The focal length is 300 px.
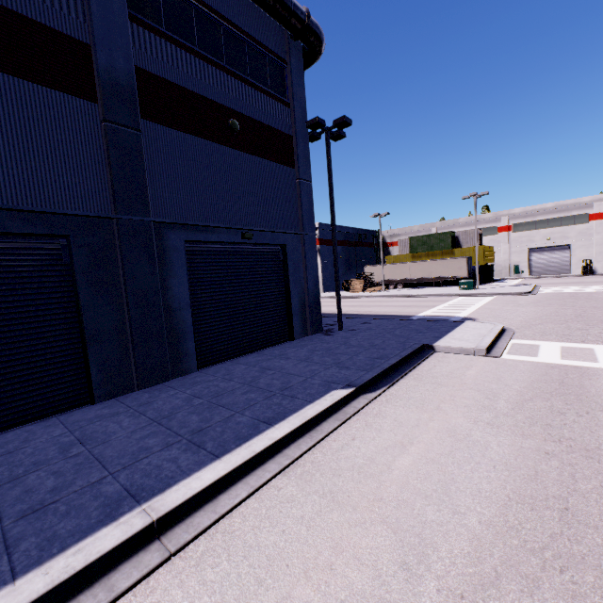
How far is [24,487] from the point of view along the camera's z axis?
15.2 ft

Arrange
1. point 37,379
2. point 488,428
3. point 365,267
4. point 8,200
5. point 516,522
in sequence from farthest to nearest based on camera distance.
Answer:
point 365,267, point 37,379, point 8,200, point 488,428, point 516,522

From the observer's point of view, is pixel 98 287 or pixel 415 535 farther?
pixel 98 287

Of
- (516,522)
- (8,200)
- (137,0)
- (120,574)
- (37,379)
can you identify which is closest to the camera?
(120,574)

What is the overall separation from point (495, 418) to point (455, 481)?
7.78 ft

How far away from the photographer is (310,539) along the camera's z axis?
3.64 m

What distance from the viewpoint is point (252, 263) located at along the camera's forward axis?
41.2 ft

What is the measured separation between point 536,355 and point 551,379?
230 cm

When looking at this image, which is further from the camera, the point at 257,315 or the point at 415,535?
the point at 257,315

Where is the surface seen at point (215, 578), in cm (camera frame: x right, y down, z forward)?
(-93, 299, 326)

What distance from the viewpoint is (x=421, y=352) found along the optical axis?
10.9 meters

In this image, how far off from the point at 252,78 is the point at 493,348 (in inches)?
553

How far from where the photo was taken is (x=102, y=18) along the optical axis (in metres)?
7.99

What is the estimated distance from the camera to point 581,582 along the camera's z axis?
2924 mm

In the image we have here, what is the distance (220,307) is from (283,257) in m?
4.01

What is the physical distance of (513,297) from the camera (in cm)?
2531

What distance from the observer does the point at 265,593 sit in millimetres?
3061

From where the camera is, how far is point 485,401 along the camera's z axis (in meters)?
6.85

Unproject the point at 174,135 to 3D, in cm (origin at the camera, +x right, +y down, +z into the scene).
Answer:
(-408, -535, 970)

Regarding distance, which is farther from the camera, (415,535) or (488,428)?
(488,428)

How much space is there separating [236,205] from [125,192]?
400cm

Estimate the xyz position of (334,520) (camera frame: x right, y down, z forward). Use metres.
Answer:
(0.43, 2.83, 3.89)

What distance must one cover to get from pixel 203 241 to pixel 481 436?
9685mm
